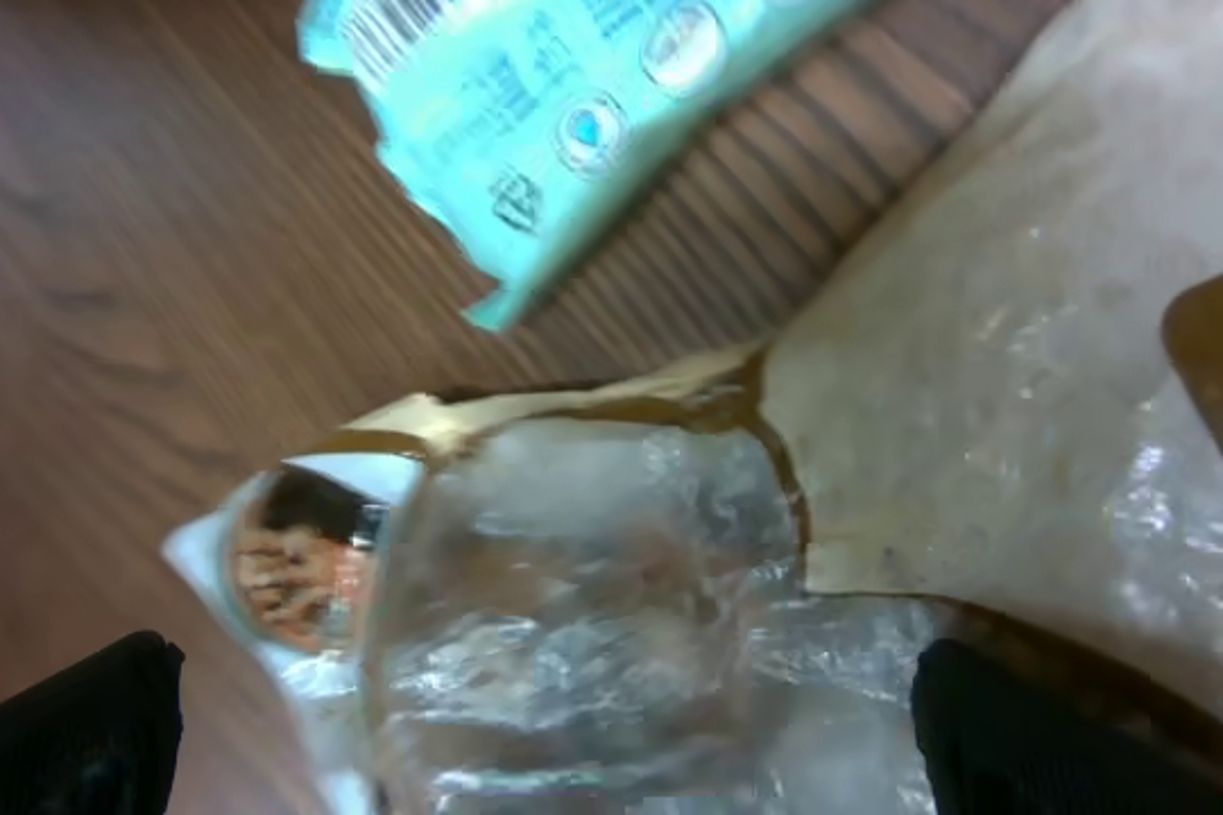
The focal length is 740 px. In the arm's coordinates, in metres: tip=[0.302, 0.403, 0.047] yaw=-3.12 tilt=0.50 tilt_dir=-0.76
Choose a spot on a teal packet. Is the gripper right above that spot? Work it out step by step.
Teal packet: pixel (537, 98)
Spot straight below the gripper: (663, 558)
Offset right in the picture ≈ -0.018 m
Offset up in the picture ≈ 0.083 m
Picture right, in the arm's axes = (cos(yaw), sin(yaw)) = (cos(-3.12), sin(-3.12)) = (-1.000, -0.022)
Picture up, in the arm's axes = (-sin(yaw), cos(yaw)) = (0.022, -1.000)
Move = offset right · picture right + offset up · picture up = -0.018 · (-1.000, -0.022) + 0.083 · (0.022, -1.000) = (0.020, -0.083) m
New position = tip + move = (0.302, 0.403) + (0.020, -0.083) = (0.322, 0.320) m
Distance to move = √(0.020² + (-0.083)²) = 0.085 m
Lined up (within 0.02 m)? 0.085 ≥ 0.02, so no
